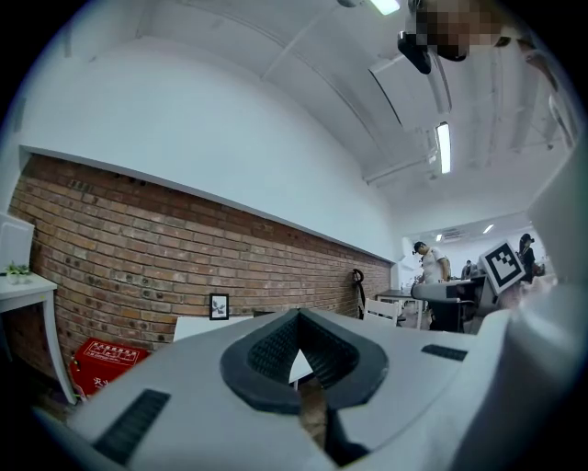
I'm trying to tell which is farther from the camera, the spot at pixel (333, 275) or the spot at pixel (178, 148). Use a full sentence.
Answer: Given the spot at pixel (333, 275) and the spot at pixel (178, 148), the farther one from the lens is the spot at pixel (333, 275).
What's the z-distance of the spot at pixel (335, 251) from the camera? Use a full sentence.
Answer: The z-distance from the camera to the spot at pixel (335, 251) is 61 inches.
At what distance from the camera does the spot at pixel (338, 243) appear? Use a full sentence.
Answer: The distance from the camera to the spot at pixel (338, 243) is 58 inches.
Between the spot at pixel (283, 177) and the spot at pixel (207, 276), what's closest to the camera? Use a full sentence.
Answer: Comparing the spot at pixel (283, 177) and the spot at pixel (207, 276), the smaller distance from the camera belongs to the spot at pixel (207, 276).
Camera distance of the spot at pixel (271, 137)? Use a full sentence.
Answer: Looking through the camera, the spot at pixel (271, 137) is about 40 inches away.
Between the spot at pixel (207, 276) and the spot at pixel (283, 177), what's the distance? Use a full sentence.
Answer: The spot at pixel (283, 177) lies at a distance from the spot at pixel (207, 276) of about 34 inches.
